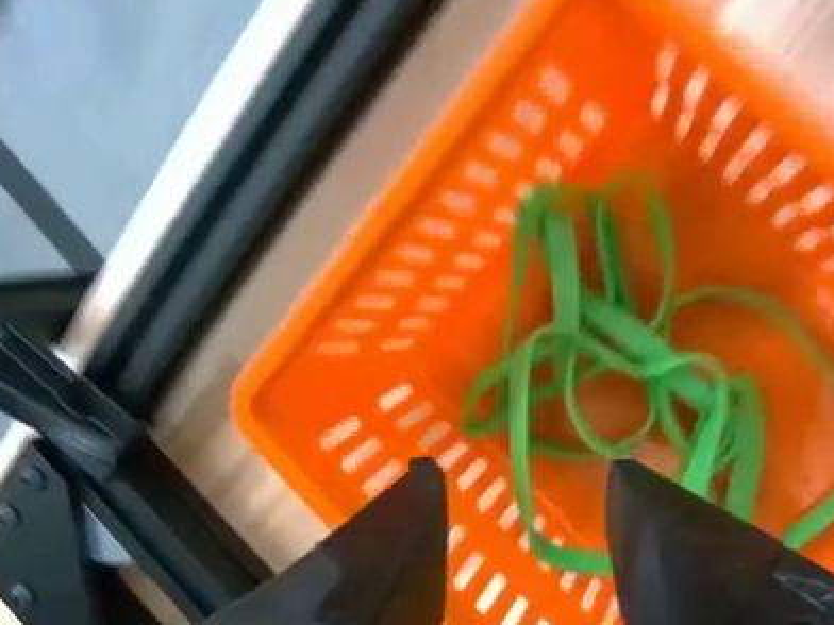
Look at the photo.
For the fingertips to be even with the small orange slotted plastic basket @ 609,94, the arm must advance six centimetres.
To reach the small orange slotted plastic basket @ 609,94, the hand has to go right.
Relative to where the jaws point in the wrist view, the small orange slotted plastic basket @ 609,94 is six centimetres up.
